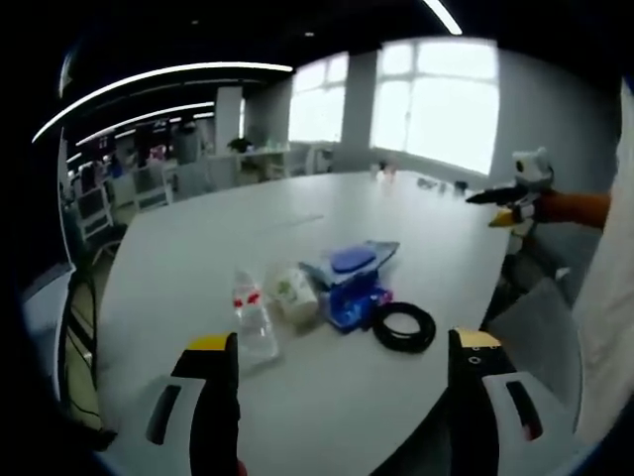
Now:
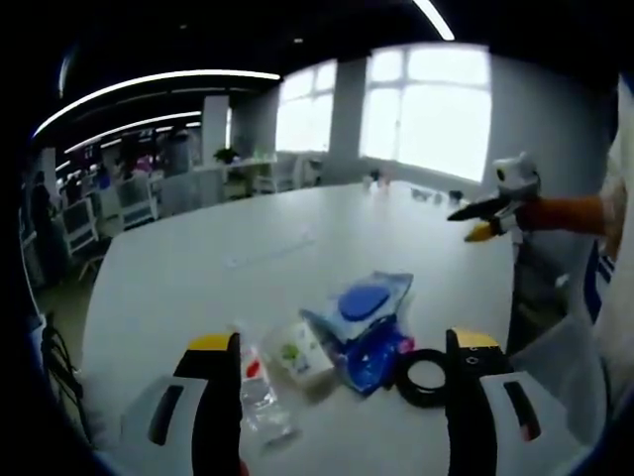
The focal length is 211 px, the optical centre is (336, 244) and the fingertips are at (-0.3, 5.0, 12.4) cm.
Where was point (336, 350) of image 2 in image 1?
[322, 292]
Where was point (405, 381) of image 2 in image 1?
[381, 326]
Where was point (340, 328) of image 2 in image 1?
[328, 276]
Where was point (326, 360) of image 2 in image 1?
[311, 295]
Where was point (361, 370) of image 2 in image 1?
[342, 311]
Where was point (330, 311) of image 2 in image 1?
[323, 266]
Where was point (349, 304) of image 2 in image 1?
[339, 260]
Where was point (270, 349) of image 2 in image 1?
[270, 289]
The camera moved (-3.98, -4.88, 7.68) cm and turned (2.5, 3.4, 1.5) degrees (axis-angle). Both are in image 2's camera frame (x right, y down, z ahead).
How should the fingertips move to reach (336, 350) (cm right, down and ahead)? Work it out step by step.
In image 1: (322, 292)
Lens distortion: too large to triangulate
Estimated depth ≈ 26.4 cm
Right of the camera ≈ -0.1 cm
Down from the camera ≈ 14.5 cm
Offset = (right, down, depth) - fingertips = (-0.1, 14.5, 26.4) - (-0.3, 5.0, 12.4) = (0.2, 9.5, 14.0) cm
Would the fingertips close on that exact spot? no
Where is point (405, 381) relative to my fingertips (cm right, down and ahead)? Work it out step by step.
In image 1: (381, 326)
Lens distortion: too large to triangulate
Estimated depth ≈ 23.6 cm
Right of the camera ≈ 9.5 cm
Down from the camera ≈ 18.9 cm
Offset = (right, down, depth) - fingertips = (9.5, 18.9, 23.6) - (-0.3, 5.0, 12.4) = (9.8, 13.9, 11.2) cm
Would the fingertips close on that exact spot? no
